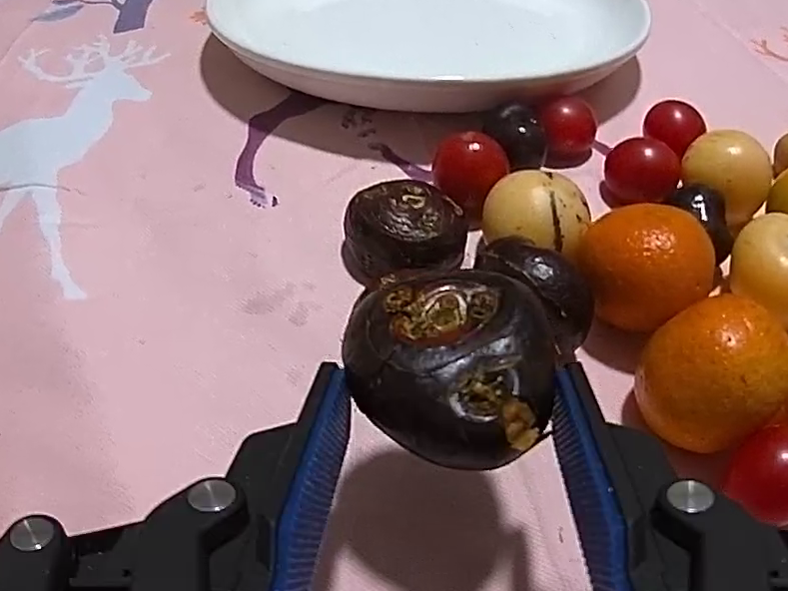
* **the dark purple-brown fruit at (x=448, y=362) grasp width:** 3.9 cm
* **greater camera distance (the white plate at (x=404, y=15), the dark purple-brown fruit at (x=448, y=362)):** the white plate
